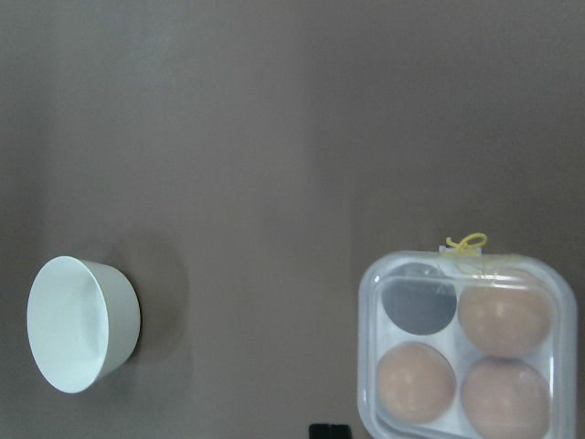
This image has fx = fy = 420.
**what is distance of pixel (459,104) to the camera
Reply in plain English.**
The distance between the lens and pixel (459,104) is 26.7 centimetres.

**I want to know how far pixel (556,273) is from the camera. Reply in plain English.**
Relative to the camera, pixel (556,273) sits at a depth of 23.0 centimetres.

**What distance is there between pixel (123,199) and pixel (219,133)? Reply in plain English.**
Measured in 3D, the distance from pixel (123,199) to pixel (219,133) is 13.0 centimetres.

